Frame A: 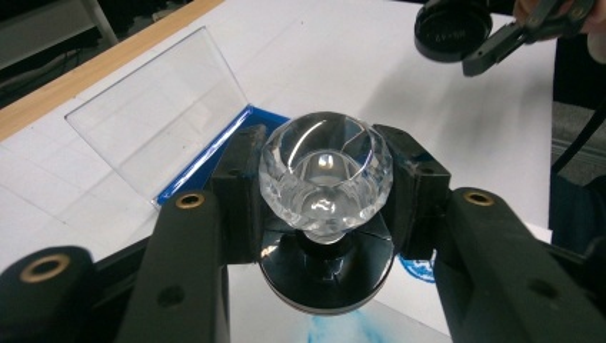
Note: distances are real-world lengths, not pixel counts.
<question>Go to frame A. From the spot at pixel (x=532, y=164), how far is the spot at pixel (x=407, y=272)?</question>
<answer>approximately 161 mm</answer>
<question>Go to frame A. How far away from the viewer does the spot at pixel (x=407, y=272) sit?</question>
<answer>approximately 215 mm</answer>
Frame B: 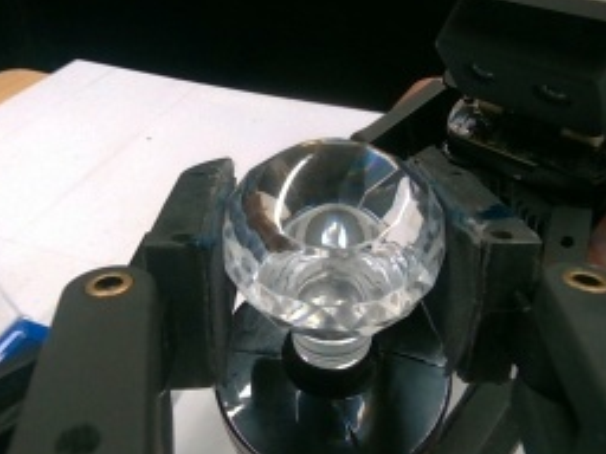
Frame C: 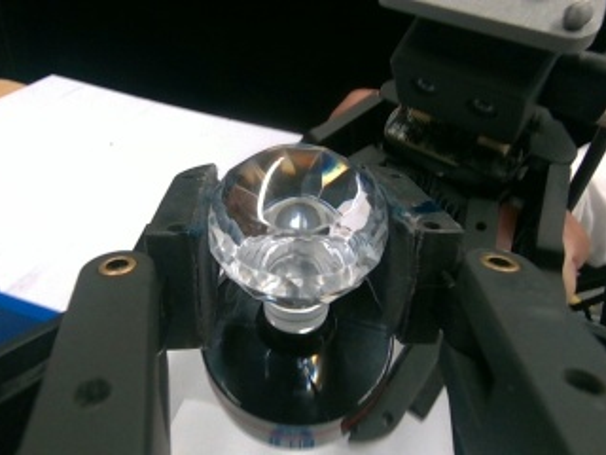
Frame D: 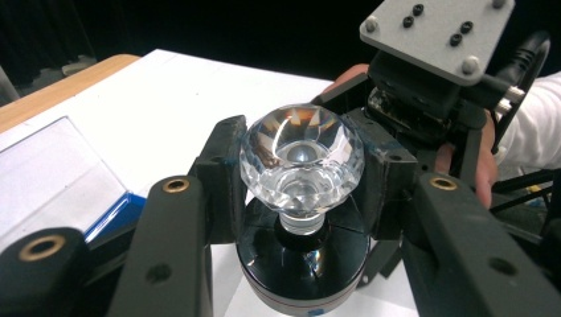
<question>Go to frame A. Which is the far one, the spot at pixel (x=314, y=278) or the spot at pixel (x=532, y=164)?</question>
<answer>the spot at pixel (x=532, y=164)</answer>
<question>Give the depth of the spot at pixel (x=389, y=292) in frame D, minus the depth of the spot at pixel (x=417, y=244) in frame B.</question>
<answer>143 mm</answer>
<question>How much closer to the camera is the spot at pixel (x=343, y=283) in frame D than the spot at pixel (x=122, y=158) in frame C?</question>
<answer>293 mm</answer>
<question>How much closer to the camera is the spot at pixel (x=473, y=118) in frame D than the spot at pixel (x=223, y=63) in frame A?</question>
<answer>132 mm</answer>
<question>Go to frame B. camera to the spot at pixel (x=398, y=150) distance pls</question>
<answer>approximately 174 mm</answer>
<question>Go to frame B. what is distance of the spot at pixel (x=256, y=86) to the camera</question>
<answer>approximately 857 mm</answer>
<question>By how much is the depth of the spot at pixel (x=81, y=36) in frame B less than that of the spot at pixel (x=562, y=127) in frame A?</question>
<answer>165 mm</answer>
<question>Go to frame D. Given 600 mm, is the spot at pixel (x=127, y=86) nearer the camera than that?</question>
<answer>yep</answer>
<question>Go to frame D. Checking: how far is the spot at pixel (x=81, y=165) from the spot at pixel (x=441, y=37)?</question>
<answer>approximately 274 mm</answer>
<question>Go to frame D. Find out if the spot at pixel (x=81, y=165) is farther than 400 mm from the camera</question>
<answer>nope</answer>
